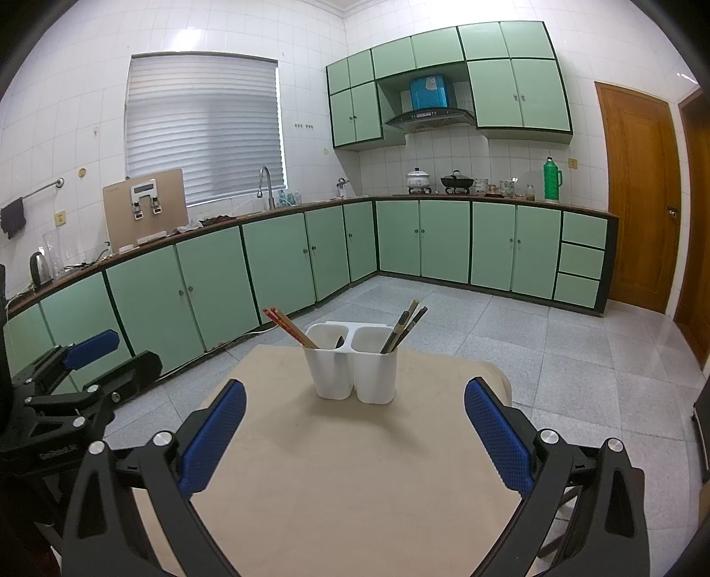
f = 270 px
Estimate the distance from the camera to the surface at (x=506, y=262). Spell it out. one hundred eighty-eight centimetres
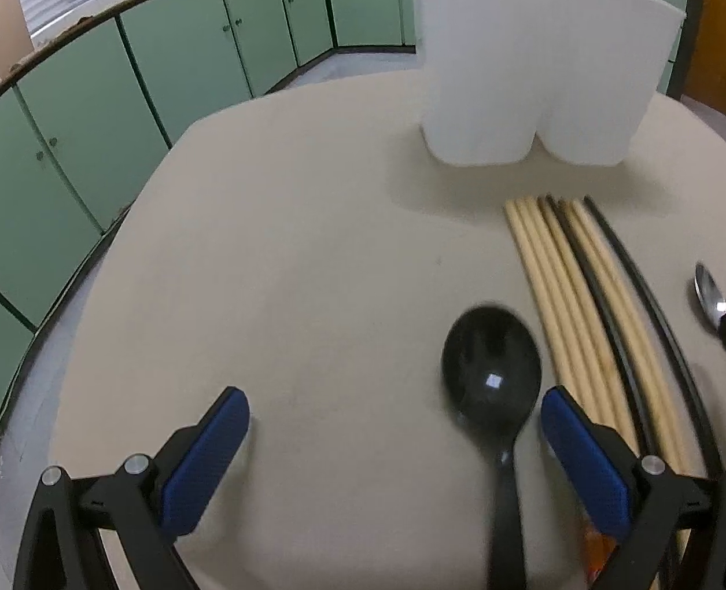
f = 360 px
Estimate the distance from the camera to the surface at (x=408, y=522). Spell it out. ten centimetres
